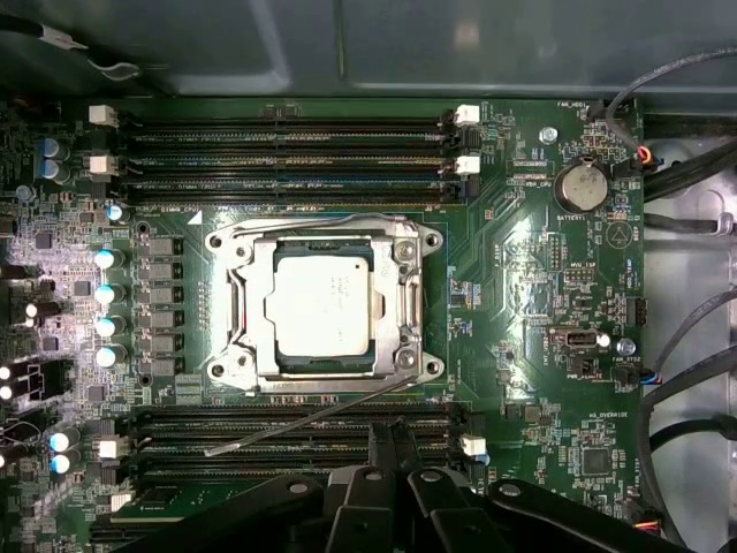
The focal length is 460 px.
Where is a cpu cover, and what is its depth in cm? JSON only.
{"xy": [405, 302], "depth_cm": 19.5}
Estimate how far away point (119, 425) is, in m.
0.181
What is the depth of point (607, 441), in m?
0.204
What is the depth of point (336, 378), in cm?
19.7
